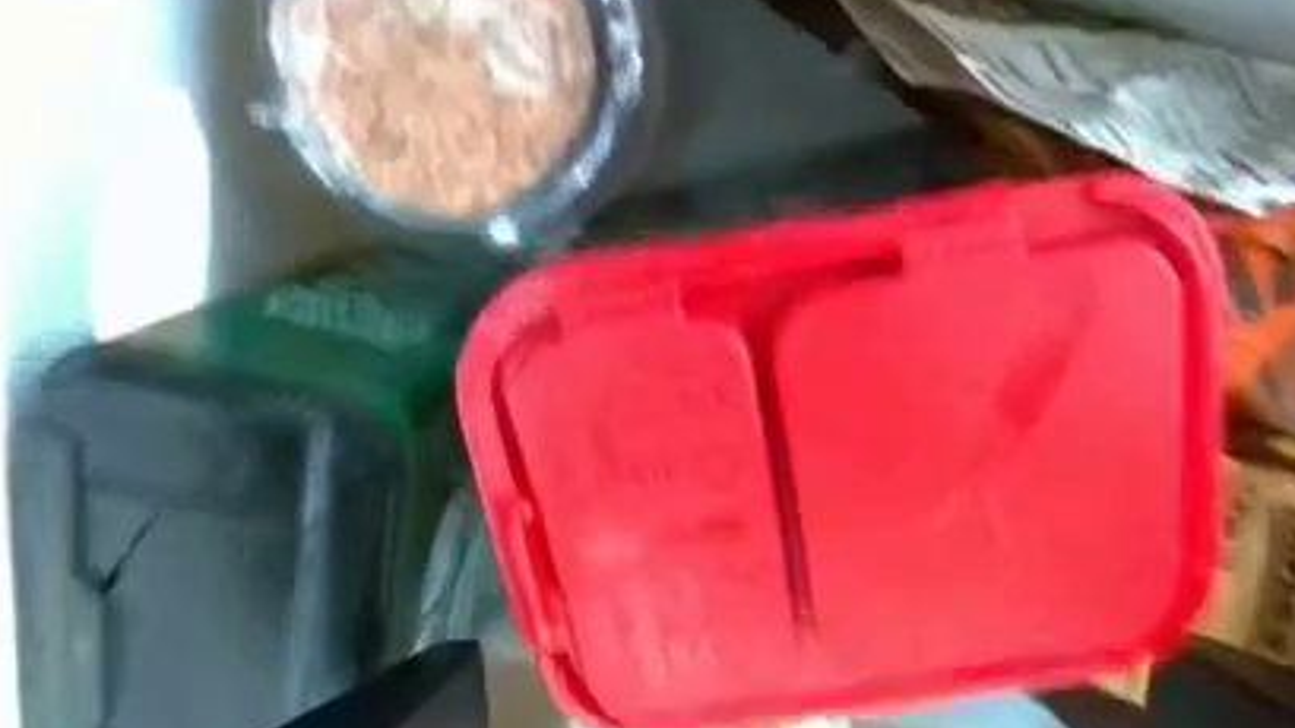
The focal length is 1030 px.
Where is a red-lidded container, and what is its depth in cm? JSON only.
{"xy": [846, 489], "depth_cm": 9.0}
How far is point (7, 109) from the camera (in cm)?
15.4
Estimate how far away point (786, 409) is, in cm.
8.7
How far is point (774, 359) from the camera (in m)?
0.09
